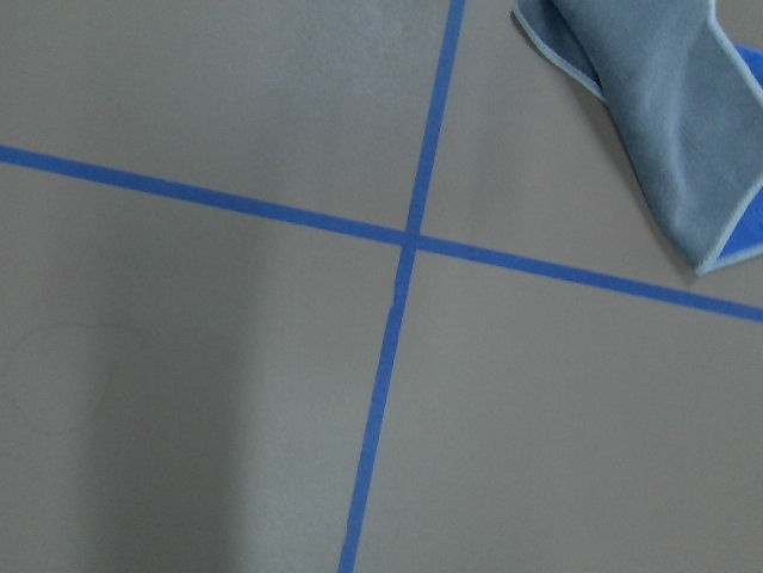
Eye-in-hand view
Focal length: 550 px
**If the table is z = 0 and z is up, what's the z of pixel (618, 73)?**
about 2 cm

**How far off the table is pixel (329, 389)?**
about 0 cm

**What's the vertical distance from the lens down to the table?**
about 36 cm

